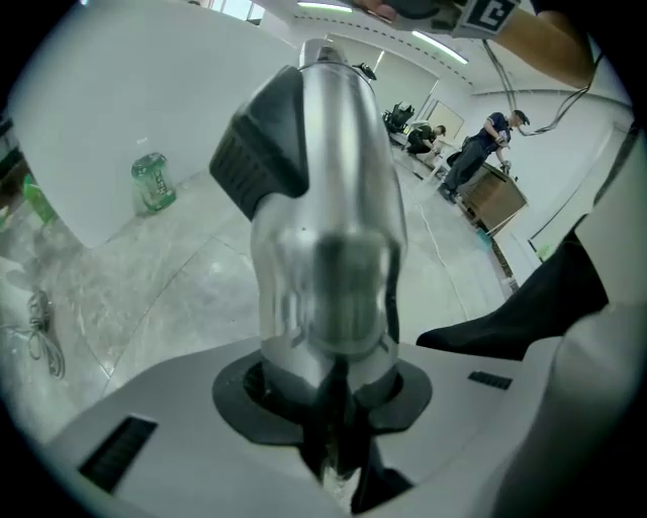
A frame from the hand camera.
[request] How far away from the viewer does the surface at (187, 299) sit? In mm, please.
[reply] 245
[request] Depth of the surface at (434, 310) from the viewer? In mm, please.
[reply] 443
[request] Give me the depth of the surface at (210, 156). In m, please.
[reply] 0.47
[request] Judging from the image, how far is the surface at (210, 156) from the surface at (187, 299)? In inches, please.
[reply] 22
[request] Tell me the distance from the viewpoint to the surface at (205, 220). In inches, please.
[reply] 14
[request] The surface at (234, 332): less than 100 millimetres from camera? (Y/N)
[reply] N
